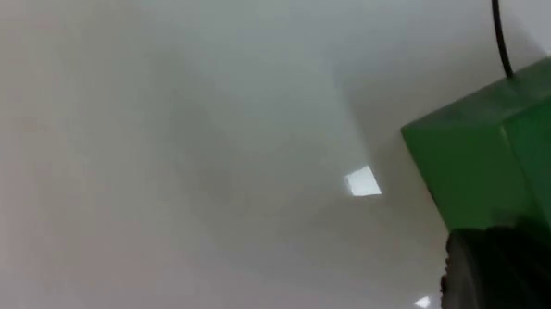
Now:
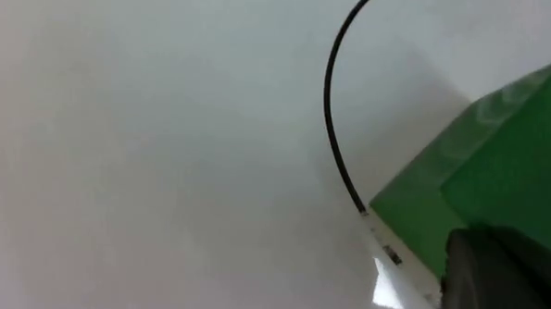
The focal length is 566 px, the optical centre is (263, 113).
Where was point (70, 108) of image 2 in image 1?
out of view
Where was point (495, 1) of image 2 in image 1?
out of view
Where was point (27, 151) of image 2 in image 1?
[168, 10]
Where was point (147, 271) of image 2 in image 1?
[289, 148]
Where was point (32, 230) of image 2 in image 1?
[173, 94]
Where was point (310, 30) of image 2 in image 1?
out of view
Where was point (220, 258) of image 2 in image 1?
[364, 143]
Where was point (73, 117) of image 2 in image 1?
out of view
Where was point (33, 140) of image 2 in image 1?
out of view
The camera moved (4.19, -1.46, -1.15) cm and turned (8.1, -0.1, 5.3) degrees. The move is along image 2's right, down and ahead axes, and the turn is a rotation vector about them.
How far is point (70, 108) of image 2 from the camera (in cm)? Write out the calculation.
Same point in image 1: out of view, so can't triangulate
Depth ≈ 17.0 cm
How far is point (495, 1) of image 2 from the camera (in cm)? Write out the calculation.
Same point in image 1: out of view, so can't triangulate
Depth ≈ 19.3 cm
